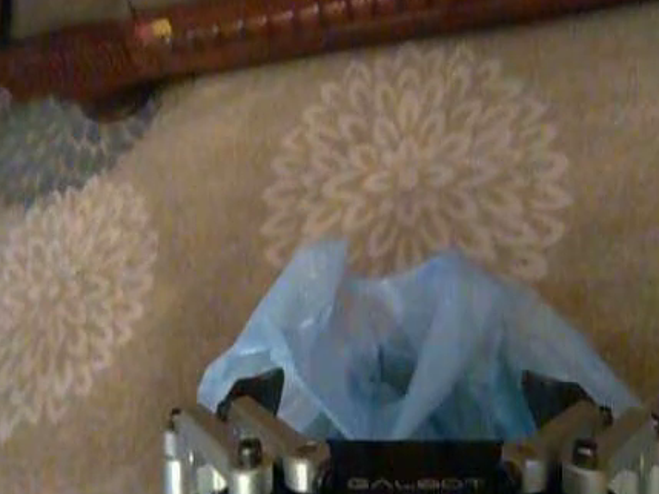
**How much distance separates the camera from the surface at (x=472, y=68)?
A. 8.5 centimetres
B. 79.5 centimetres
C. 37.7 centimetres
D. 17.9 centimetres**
B. 79.5 centimetres

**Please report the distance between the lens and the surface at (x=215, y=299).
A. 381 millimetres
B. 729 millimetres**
B. 729 millimetres

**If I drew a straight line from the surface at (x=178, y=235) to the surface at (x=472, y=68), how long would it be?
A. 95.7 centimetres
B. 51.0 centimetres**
B. 51.0 centimetres

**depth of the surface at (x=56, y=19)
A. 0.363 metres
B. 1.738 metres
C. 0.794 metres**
C. 0.794 metres

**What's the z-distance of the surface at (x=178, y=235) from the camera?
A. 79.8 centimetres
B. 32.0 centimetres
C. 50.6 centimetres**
A. 79.8 centimetres

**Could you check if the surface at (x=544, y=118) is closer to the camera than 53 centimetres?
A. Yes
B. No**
B. No

